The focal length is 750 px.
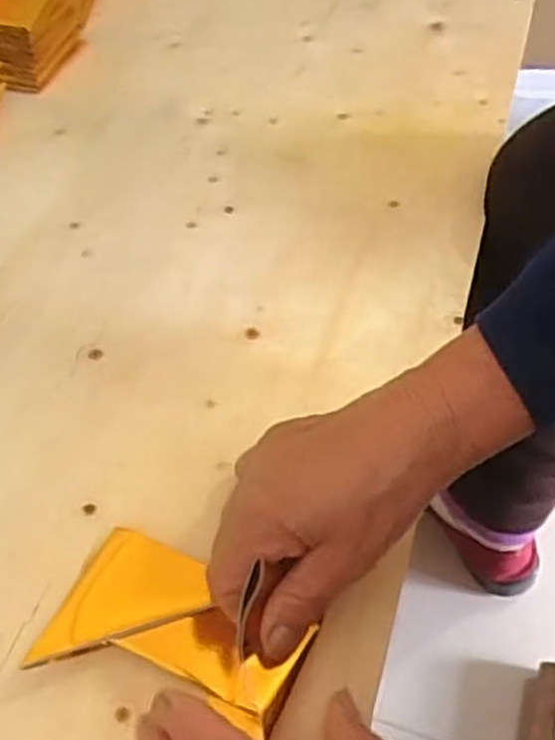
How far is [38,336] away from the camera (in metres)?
0.440

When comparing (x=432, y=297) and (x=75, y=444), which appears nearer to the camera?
(x=75, y=444)

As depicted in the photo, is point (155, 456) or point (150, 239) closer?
point (155, 456)

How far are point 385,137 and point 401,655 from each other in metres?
0.488

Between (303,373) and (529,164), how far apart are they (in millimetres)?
202

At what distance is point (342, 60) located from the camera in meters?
0.608

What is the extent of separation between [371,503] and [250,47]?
0.462 metres

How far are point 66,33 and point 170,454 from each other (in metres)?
0.406

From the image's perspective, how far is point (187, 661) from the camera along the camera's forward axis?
374 millimetres

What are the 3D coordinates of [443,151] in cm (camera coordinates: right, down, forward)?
(11.7, -15.5, 53.2)

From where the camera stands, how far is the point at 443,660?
0.733 meters

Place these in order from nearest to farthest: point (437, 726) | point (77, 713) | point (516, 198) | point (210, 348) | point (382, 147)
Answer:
1. point (77, 713)
2. point (210, 348)
3. point (516, 198)
4. point (382, 147)
5. point (437, 726)

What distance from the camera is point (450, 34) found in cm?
62.3

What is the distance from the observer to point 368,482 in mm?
287

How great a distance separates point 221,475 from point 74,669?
11.2 centimetres

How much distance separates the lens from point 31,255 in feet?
1.590

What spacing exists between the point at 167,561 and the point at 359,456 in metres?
0.115

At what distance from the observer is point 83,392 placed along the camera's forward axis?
417mm

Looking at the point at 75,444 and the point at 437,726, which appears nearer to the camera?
the point at 75,444

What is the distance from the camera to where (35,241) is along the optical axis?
493 millimetres

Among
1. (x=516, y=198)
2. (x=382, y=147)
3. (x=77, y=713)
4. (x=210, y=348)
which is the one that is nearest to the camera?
(x=77, y=713)

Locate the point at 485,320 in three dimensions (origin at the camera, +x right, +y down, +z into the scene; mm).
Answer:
(87, -21, 316)

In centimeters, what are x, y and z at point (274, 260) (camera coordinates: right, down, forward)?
(-0.2, -6.9, 47.0)
